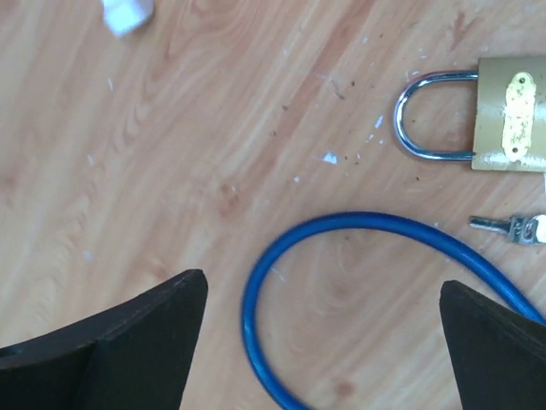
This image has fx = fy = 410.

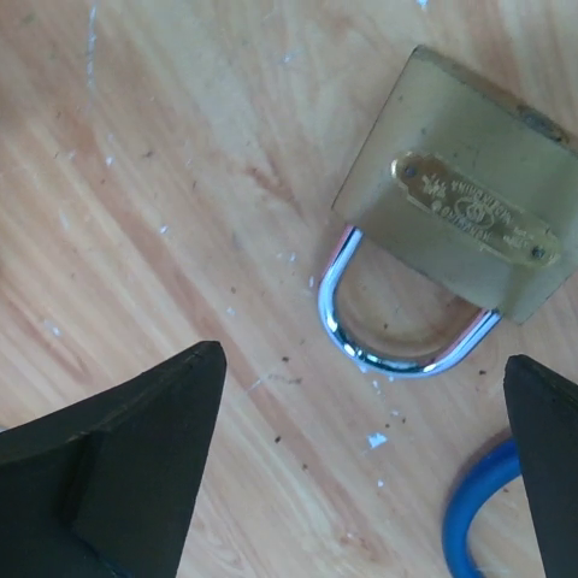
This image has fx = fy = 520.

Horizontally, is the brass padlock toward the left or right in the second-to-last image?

right

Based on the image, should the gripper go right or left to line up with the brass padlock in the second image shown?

right

